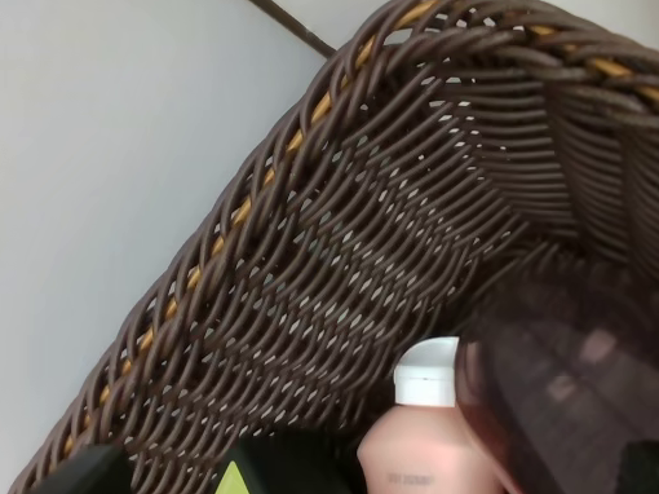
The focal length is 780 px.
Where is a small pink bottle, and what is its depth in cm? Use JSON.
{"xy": [432, 493], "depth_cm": 22.2}
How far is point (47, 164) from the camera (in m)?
0.251
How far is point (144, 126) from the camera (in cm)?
25.6
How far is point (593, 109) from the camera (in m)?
0.176
